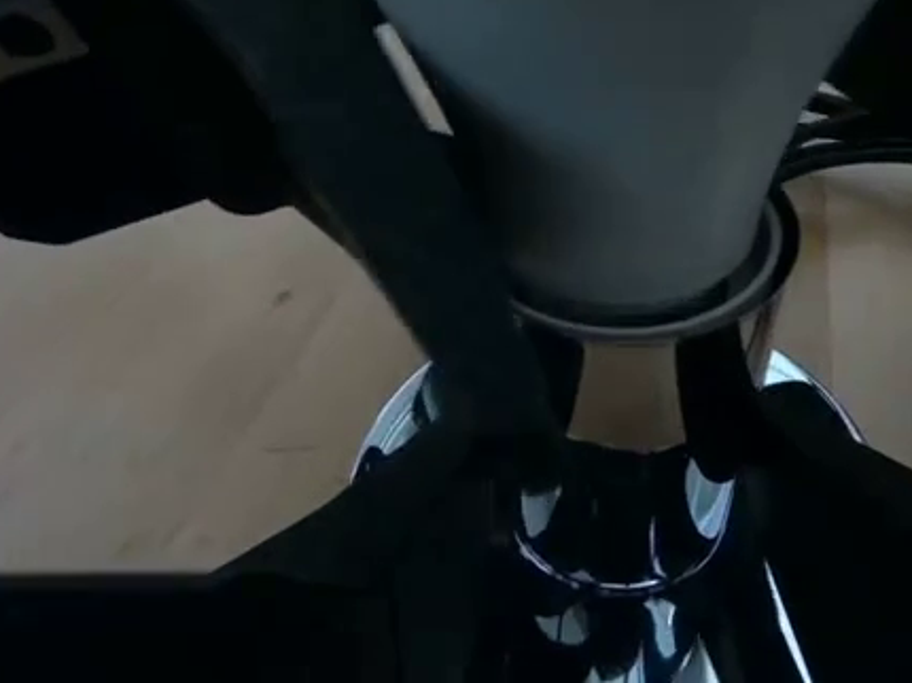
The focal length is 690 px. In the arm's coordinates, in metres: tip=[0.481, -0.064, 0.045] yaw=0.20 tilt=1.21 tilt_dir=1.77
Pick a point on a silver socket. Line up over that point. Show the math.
Silver socket: at (599, 535)
Where the gripper would land: (604, 543)
Error right in the image ≈ -0.003 m
Error up in the image ≈ -0.017 m
Image right, in the arm's axes = (cos(yaw), sin(yaw)) = (cos(0.20), sin(0.20)) = (0.980, 0.199)
Image up, in the arm's axes = (-sin(yaw), cos(yaw)) = (-0.199, 0.980)
Move = error right × image right + error up × image up = -0.003 × (0.980, 0.199) + (-0.017) × (-0.199, 0.980) = (0.000, -0.017) m
Goal = tip + move = (0.481, -0.064) + (0.000, -0.017) = (0.481, -0.081) m
Distance to move = √(0.000² + (-0.017)²) = 0.017 m
Lined up already (within 0.02 m)? 0.017 < 0.02, so yes
